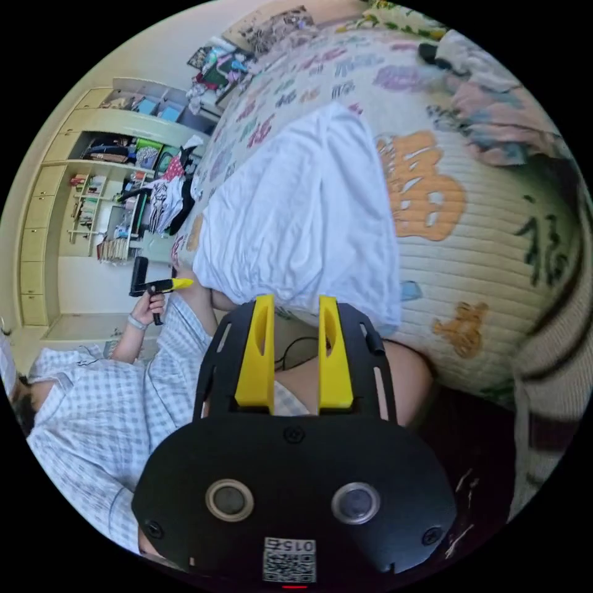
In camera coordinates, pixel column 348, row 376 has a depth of 2.6 in.
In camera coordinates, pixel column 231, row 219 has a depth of 14.7 in.
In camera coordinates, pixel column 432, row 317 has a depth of 5.3 in.
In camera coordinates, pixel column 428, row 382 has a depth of 5.6 in.
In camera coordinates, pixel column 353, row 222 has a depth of 7.3 in.
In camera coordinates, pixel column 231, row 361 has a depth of 2.9 in.
